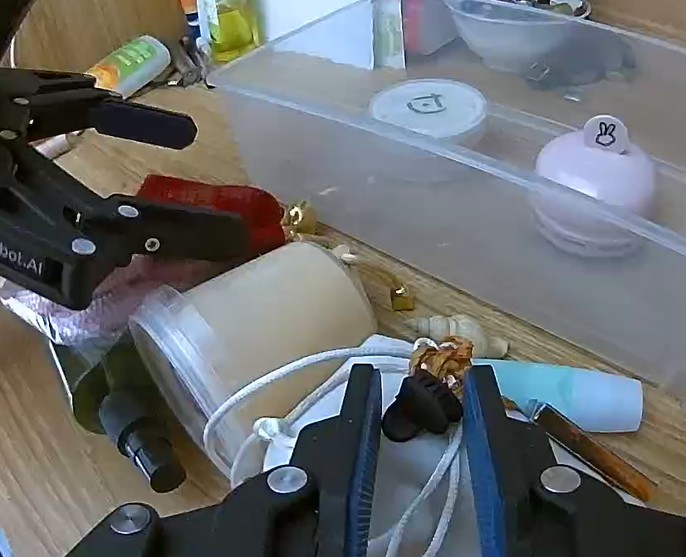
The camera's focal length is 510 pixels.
the surface at 47,242 further from lens than the surface at 504,88 no
Camera distance of the surface at 630,60 (millimeters)? Digits only. 229
I need to know which of the surface at 323,39 and the surface at 355,504 is farther from the camera. surface at 323,39
Quick sanity check: the surface at 405,477 more than 60 mm out from the camera? yes
Looking at this photo, what's the depth of the surface at 72,316 (millimeters)? Digits only. 163
How much is the distance from the surface at 630,60 to the surface at 504,88 (millimeters)? Digits only. 92
How far are the surface at 323,39 and the surface at 405,477 from each other (millimeters)? Digits only. 255
